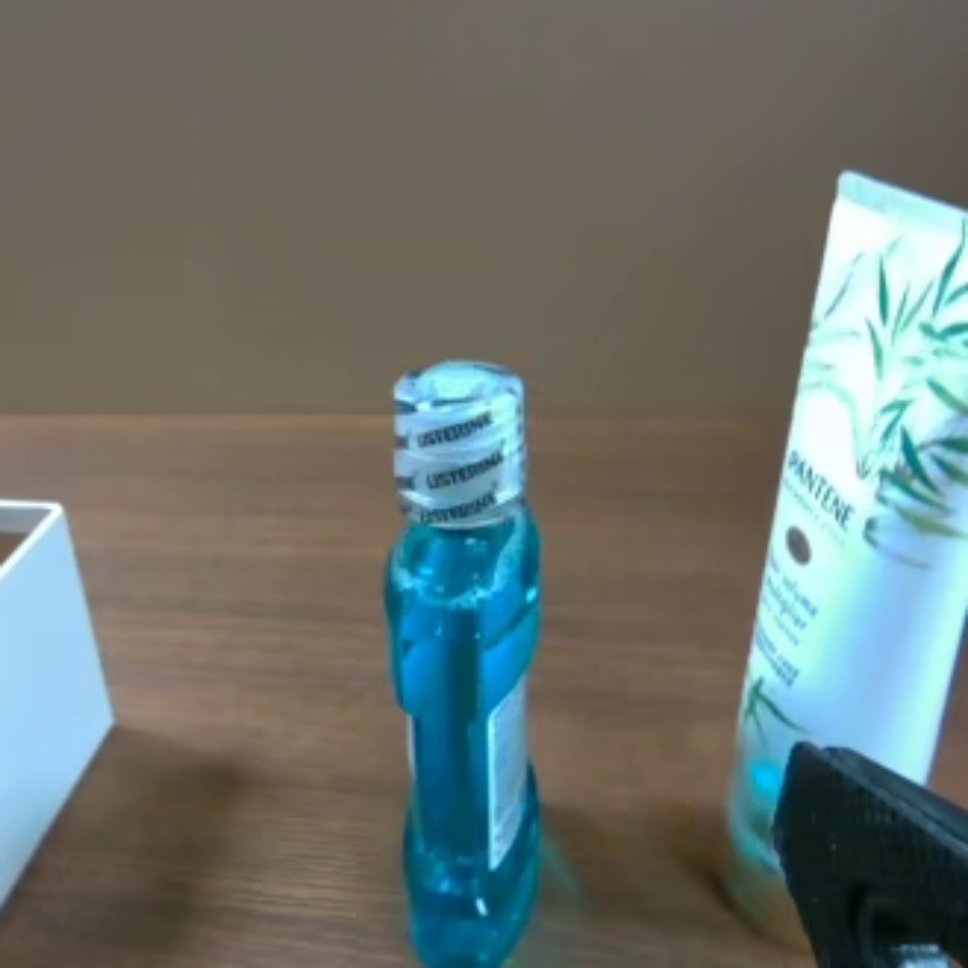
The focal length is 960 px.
Q1. How much approach distance remains between the fingertips and the white tube seen at (887, 525), in millimeters? A rough figure will do.
A1. ~109 mm

Q2. Estimate how much forward motion is left before the fingertips draw level with the blue mouthwash bottle seen at (460, 678). [millimeters] A rough figure will do.
A2. ~108 mm

Q3. The gripper needs to line up with the white tube seen at (887, 525); what side-to-side move does that take, in millimeters? A rough figure will do.
A3. right: 117 mm

Q4. How far left or right should I steer the arm to line up with the blue mouthwash bottle seen at (460, 678), in millimeters? A rough figure will do.
A4. right: 26 mm

